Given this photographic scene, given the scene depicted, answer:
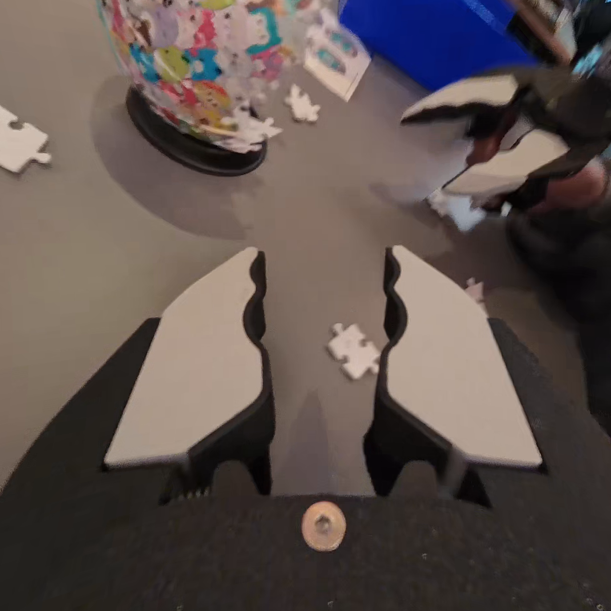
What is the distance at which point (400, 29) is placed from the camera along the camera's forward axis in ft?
1.307

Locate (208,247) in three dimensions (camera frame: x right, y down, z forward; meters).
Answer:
(-0.054, -0.035, 0.205)

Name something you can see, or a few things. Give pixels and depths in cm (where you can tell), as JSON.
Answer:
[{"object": "black ring stand", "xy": [193, 146]}, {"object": "partly built puzzle ball", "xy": [198, 2], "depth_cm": 13.2}]

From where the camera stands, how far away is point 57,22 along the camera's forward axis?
0.703 ft

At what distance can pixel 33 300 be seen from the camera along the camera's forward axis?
15.6cm

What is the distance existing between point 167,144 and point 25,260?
0.323 feet

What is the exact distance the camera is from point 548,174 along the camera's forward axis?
0.227 metres

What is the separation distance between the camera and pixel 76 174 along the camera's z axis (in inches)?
7.30

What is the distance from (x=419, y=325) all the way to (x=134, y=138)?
0.204 meters

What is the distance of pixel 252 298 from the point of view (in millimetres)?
100

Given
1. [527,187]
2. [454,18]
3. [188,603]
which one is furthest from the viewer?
[454,18]

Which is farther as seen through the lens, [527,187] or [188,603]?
[527,187]

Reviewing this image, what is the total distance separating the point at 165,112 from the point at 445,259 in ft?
0.812

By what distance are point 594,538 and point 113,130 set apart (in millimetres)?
254

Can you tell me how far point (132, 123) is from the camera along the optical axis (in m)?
0.212

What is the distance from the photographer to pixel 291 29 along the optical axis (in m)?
0.142

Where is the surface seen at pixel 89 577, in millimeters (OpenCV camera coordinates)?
(-26, 33, 49)
